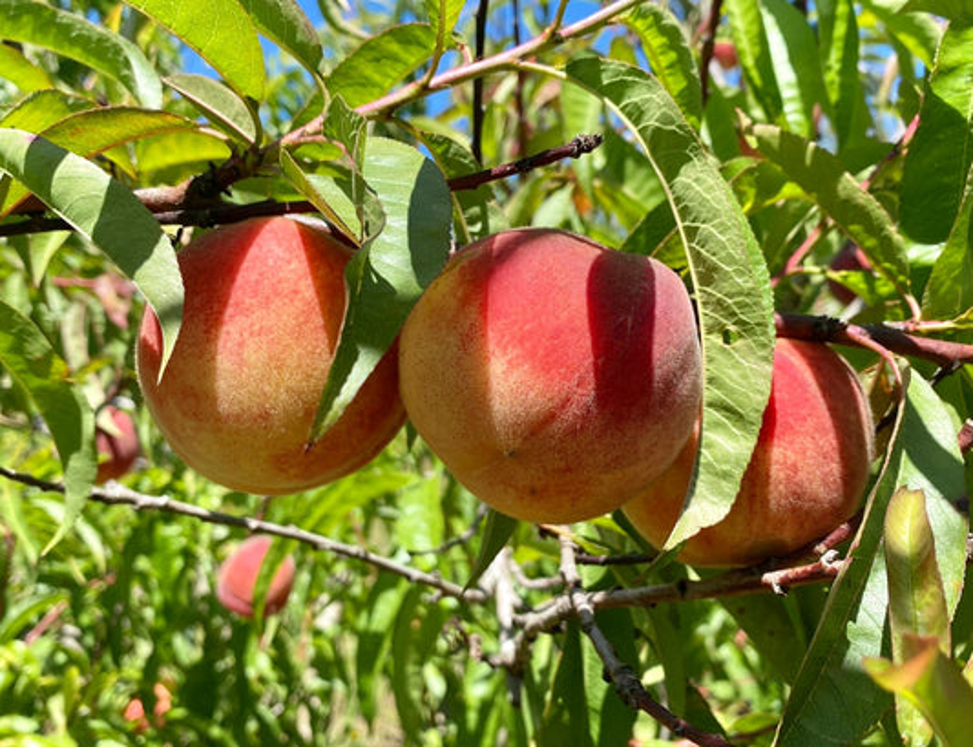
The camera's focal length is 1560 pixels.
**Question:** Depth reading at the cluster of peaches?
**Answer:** About 36.8 cm.

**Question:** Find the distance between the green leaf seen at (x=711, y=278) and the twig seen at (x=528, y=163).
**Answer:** 5.4 cm or so.

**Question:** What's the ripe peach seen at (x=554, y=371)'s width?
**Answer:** It's about 7.3 cm across.

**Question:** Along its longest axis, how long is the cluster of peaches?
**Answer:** close to 18.1 cm

